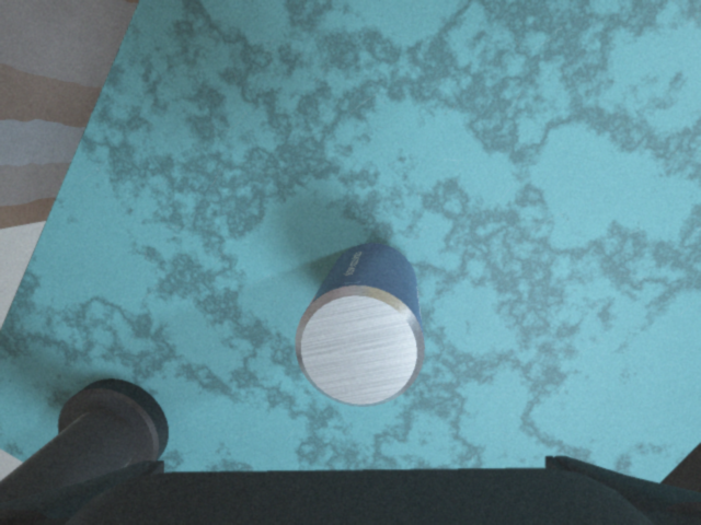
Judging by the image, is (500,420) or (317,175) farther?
(500,420)

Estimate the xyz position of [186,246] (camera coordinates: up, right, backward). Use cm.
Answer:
(1.2, -12.7, -35.4)

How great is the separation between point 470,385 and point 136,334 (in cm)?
27.4

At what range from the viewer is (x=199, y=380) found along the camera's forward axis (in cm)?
37.9

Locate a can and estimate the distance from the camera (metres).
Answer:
[364,328], 0.223 metres

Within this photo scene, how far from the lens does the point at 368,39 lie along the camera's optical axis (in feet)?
1.003

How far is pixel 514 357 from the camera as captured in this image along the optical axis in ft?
1.132

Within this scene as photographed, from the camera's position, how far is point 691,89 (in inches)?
11.48

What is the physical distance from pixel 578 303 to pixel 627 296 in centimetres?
3.3

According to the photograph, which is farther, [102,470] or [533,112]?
[102,470]

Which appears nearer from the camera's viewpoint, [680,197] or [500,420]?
[680,197]

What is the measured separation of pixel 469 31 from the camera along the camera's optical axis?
0.977 ft

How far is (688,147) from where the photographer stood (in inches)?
11.79

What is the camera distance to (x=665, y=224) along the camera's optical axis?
31.2 centimetres

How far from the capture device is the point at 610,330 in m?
0.333

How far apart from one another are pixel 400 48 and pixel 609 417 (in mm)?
313

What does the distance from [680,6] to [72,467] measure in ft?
1.635

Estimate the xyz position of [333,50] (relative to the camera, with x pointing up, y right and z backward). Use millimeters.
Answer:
(144, -12, -310)
